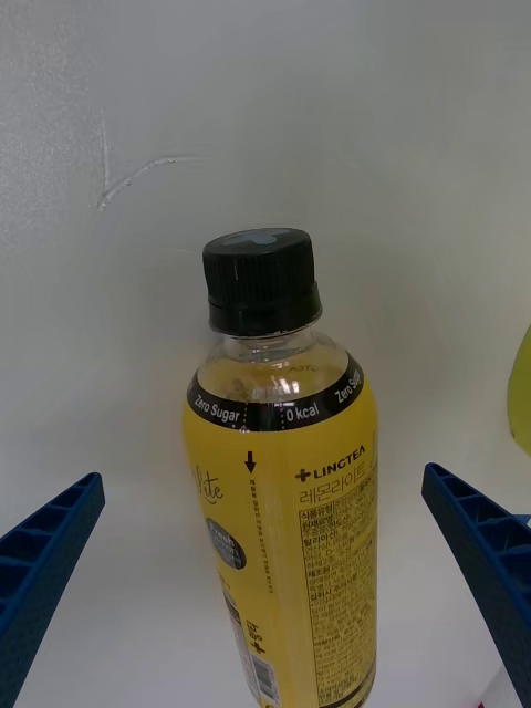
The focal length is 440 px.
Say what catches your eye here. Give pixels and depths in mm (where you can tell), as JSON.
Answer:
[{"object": "yellow bottle-shaped can", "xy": [283, 498], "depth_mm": 119}, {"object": "light green bin", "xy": [520, 387]}]

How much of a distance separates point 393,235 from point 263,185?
55 mm

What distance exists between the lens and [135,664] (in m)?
0.225

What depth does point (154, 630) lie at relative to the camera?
21.9cm

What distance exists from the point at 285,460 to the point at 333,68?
12.0 centimetres

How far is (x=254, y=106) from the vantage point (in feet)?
0.433

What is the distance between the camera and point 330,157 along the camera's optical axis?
0.478 ft

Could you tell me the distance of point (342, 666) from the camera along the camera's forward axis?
16.3 cm

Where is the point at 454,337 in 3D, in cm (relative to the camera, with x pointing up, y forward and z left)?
(0.8, 19.7, -8.6)

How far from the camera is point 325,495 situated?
0.396 feet

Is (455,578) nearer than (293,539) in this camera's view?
No

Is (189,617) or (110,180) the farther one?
(189,617)

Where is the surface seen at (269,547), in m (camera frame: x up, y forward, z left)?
(-0.057, 0.128, -0.002)

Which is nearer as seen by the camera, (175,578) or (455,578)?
(175,578)

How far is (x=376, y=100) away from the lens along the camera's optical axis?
0.466ft

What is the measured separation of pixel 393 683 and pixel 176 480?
27.8 cm

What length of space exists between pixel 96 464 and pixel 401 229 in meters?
0.148

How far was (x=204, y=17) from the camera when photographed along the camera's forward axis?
119 millimetres
